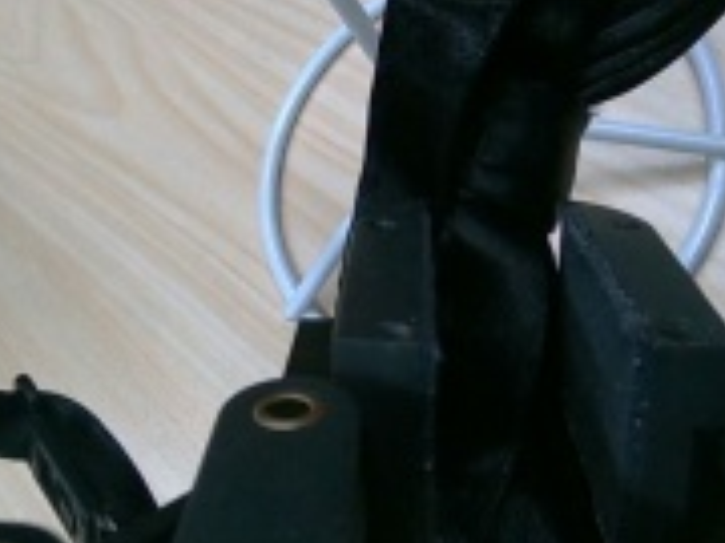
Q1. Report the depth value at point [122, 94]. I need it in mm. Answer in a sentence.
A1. From where the picture was taken, point [122, 94] is about 316 mm away.

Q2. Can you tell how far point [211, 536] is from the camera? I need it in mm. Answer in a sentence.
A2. Seen from the camera, point [211, 536] lies at a depth of 59 mm.

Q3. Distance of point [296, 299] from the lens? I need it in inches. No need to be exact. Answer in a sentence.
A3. Looking through the camera, point [296, 299] is about 10 in away.

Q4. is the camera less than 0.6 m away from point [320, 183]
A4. Yep

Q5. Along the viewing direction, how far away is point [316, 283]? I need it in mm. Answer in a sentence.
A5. The camera is separated from point [316, 283] by 241 mm.

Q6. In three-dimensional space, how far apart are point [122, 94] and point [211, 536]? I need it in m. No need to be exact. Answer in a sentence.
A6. The distance from point [122, 94] to point [211, 536] is 0.28 m.

